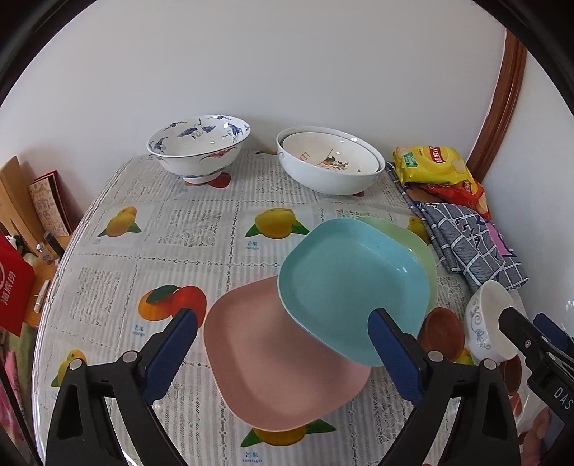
> What distance separates the spot at pixel (462,179) from the camera?
[A] 33.5 cm
[B] 58.2 cm
[A]
> Which is at a greater distance from the camera, the spot at pixel (183,72) or the spot at pixel (347,298)?
[A] the spot at pixel (347,298)
[B] the spot at pixel (183,72)
[B]
> Work out how far the spot at pixel (462,179) is from the spot at pixel (402,168).
[A] 14.4 cm
[B] 23.0 cm
[C] 36.8 cm
[D] 58.9 cm
[A]
> Distance, the spot at pixel (183,72) to the spot at pixel (305,197)?
[A] 63.5 cm
[B] 202.7 cm
[C] 35.6 cm
[D] 113.5 cm
[C]
> I'd like the distance from the camera to the spot at pixel (443,261).
[A] 49.9 cm
[B] 29.4 cm
[C] 143.8 cm
[D] 84.7 cm
[B]
> Does the gap between the lens and the spot at pixel (287,329) exceed 47 cm?
[A] Yes
[B] No
[B]
> Estimate the true distance between the spot at pixel (347,298) and the spot at pixel (287,329).
[A] 6.7 cm
[B] 3.4 cm
[A]
> Give the depth of the spot at pixel (402,168) relative to the camera.
[A] 38.4 cm
[B] 24.7 cm
[A]
